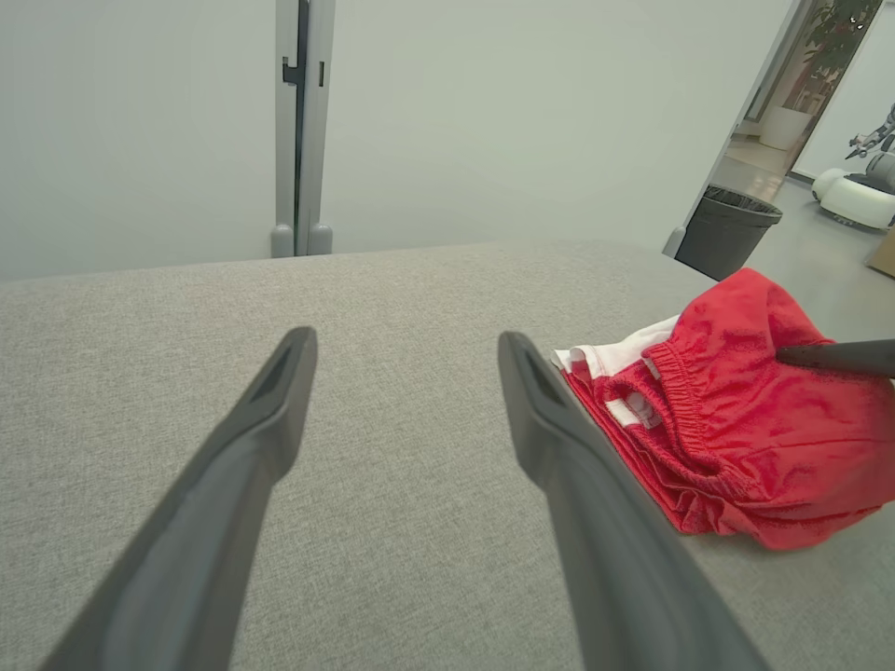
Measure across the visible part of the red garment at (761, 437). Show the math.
True span ≈ 15.5 cm
Endpoints: (685, 310), (823, 539)
Span in pixels = sqrt((823 - 685)^2 + (539 - 310)^2) = 267 px
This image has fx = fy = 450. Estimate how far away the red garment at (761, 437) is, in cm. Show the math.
Depth = focal length * true span / span in pixels = 450 * 15.5 / 267 = 26.1 cm
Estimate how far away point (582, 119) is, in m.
0.909
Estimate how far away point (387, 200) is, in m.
0.857
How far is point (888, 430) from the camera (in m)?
0.245
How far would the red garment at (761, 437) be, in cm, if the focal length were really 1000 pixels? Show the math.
Depth = focal length * true span / span in pixels = 1000 * 15.5 / 267 = 58.1 cm
